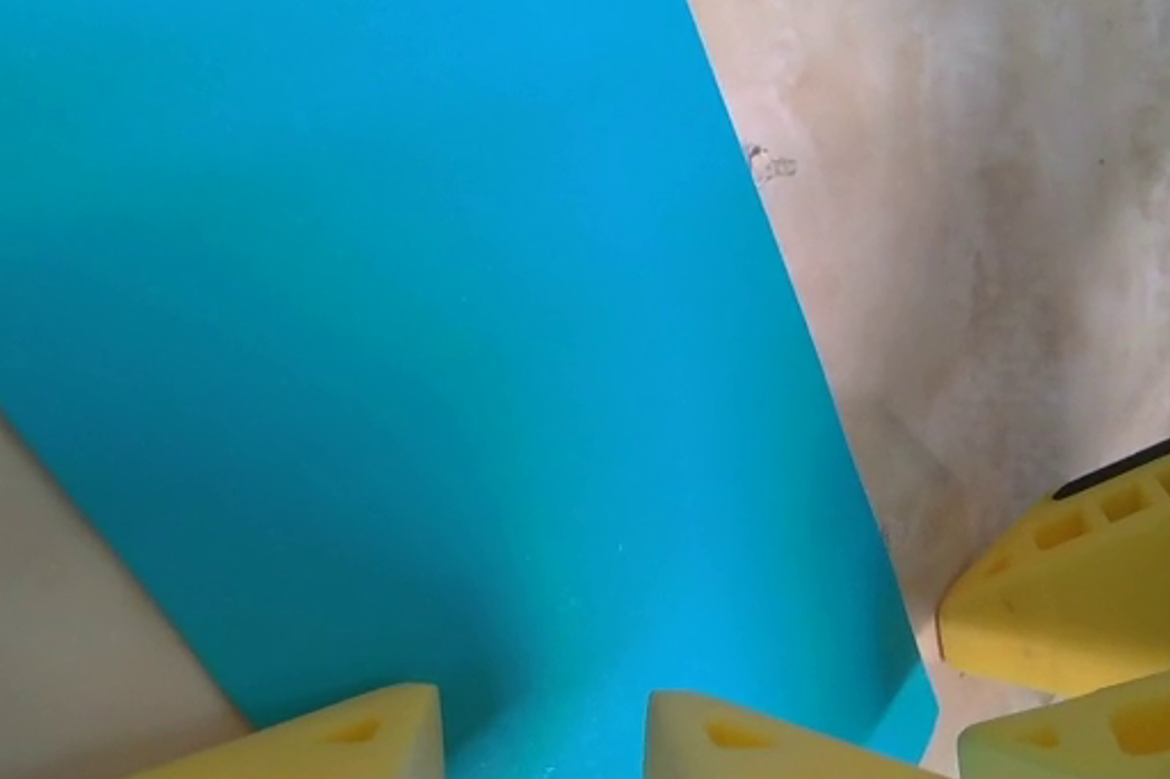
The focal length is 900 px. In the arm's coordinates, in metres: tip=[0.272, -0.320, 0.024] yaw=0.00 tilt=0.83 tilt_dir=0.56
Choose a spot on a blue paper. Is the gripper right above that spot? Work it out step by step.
Blue paper: at (309, 179)
Where the gripper would land: (477, 701)
Offset right in the image: about -0.020 m
Offset up in the image: about 0.056 m
Image right, in the arm's axes = (cos(yaw), sin(yaw)) = (cos(0.00), sin(0.00)) = (1.000, 0.000)
Image up, in the arm's axes = (-sin(yaw), cos(yaw)) = (0.000, 1.000)
Move = offset right * image right + offset up * image up = -0.020 * (1.000, 0.000) + 0.056 * (0.000, 1.000) = (-0.020, 0.056) m
Target = tip + move = (0.272, -0.320) + (-0.020, 0.056) = (0.252, -0.264) m
Length of the move = sqrt((-0.020)^2 + 0.056^2) = 0.059 m
Lined up (within 0.02 m)? 0.059 >= 0.02, so no
